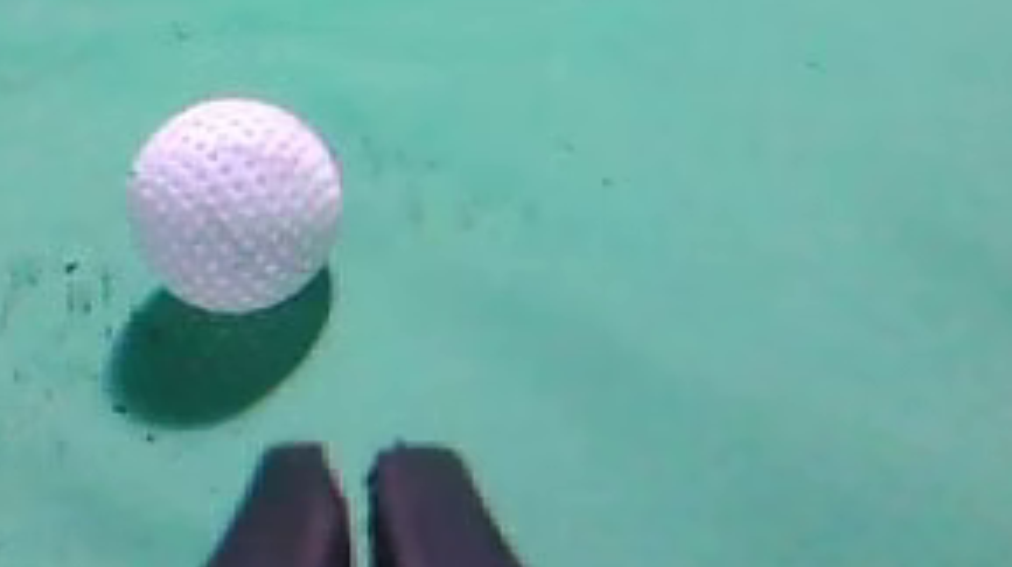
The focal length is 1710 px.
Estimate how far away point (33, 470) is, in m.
0.31
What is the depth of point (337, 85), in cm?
36.5
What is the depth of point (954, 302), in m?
0.28
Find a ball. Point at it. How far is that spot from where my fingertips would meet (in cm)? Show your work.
Where the fingertips would meet: pixel (341, 429), depth ≈ 12.1 cm
Ball: pixel (236, 187), depth ≈ 29.9 cm
Forward = object depth − fingertip depth = 29.9 − 12.1 = 17.8 cm
Right of the fingertips ≈ -2.0 cm
Down from the fingertips ≈ -0.5 cm
Total distance = √(forward² + right² + down²) = √(17.8² + (-2.0)² + (-0.5)²) = 17.9 cm
